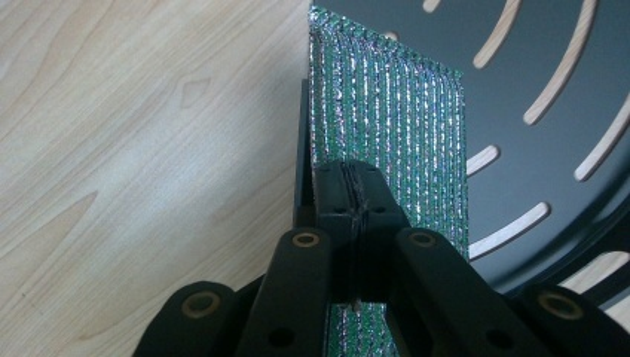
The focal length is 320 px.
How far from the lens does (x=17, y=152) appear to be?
0.168 m

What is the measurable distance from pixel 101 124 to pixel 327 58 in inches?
5.00

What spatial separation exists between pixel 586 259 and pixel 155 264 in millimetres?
220

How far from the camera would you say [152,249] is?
0.548 feet

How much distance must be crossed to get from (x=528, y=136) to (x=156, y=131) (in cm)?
19.6

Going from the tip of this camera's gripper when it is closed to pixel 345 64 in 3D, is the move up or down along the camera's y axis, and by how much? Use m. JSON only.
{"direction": "up", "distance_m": 0.052}

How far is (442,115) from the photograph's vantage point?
0.508ft

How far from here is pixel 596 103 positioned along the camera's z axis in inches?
6.73

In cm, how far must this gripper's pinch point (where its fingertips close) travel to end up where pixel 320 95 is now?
3.9

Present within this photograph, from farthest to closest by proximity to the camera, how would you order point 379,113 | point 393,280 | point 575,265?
point 575,265
point 379,113
point 393,280

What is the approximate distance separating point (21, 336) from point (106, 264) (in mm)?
56

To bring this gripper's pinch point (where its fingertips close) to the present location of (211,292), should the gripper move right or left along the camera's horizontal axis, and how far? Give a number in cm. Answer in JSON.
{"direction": "left", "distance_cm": 2.9}

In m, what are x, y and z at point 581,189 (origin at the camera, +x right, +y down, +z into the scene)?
(0.141, 0.006, 0.169)

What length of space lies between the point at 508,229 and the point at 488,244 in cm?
1.4

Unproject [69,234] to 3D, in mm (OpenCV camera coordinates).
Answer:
(-128, 29, 167)

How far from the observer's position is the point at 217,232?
0.168 metres

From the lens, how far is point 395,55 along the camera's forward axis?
14.0 centimetres

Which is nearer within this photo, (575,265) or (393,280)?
(393,280)

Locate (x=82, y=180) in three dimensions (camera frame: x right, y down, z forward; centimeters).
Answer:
(-12.2, 0.1, 16.7)

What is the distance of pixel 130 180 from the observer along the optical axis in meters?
0.168

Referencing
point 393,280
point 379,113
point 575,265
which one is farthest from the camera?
point 575,265

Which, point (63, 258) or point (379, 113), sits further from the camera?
point (63, 258)

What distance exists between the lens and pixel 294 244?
72 mm

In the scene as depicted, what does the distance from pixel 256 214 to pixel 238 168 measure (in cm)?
2.6

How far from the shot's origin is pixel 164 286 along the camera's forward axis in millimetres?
166

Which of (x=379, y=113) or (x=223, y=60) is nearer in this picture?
(x=379, y=113)

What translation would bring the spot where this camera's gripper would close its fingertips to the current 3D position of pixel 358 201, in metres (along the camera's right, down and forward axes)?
(0.002, -0.001, -0.024)
